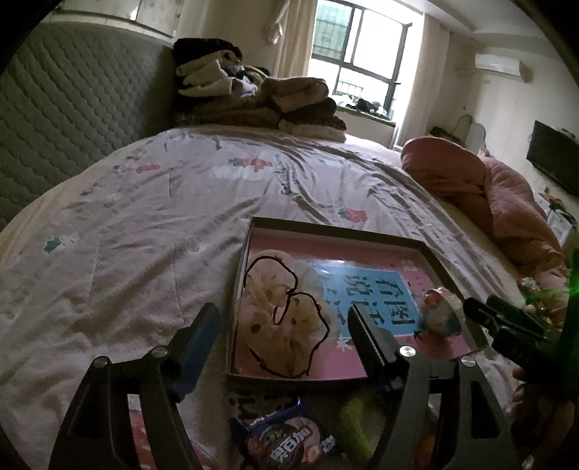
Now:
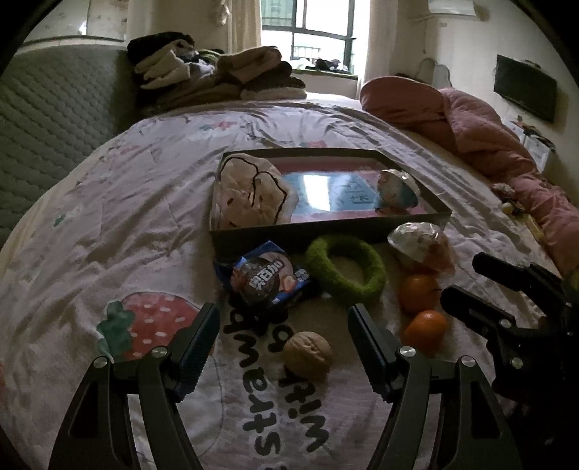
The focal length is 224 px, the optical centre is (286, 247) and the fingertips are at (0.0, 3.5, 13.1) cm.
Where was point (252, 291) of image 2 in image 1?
[271, 462]
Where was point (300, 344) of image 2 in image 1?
out of view
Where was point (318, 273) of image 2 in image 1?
[346, 444]
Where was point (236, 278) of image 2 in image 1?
[256, 448]
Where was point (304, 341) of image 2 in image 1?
out of view
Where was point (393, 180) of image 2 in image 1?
[443, 306]
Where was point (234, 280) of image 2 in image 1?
[252, 448]
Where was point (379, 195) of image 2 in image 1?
[421, 313]
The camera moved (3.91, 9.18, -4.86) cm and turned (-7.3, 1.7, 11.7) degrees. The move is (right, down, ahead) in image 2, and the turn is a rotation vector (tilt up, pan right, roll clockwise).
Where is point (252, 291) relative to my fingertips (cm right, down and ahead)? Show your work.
Match in image 1: (271, 462)
Lens distortion: too large to triangulate
Depth by eye ≈ 15.7 cm
Right of the camera = (x - centre x) * depth / focal length = (252 - 286) * 15.7 / 224 = -2.4 cm
Down from the camera = (y - centre y) * depth / focal length = (291 - 247) * 15.7 / 224 = 3.1 cm
From the fingertips = (right, down, depth) - fingertips = (-2.4, 3.1, 15.7) - (0.0, 3.5, 13.1) = (-2.4, -0.4, 2.6) cm
Between the fingers? no
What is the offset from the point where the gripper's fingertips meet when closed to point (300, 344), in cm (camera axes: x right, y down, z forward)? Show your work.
Match in image 1: out of view, so can't triangulate
Depth by eye ≈ 13.4 cm
Right of the camera ≈ 0.9 cm
Down from the camera ≈ 6.2 cm
From the fingertips = (right, down, depth) - fingertips = (0.9, 6.2, 13.4) - (0.0, 3.5, 13.1) = (0.9, 2.7, 0.3) cm
Between the fingers? no
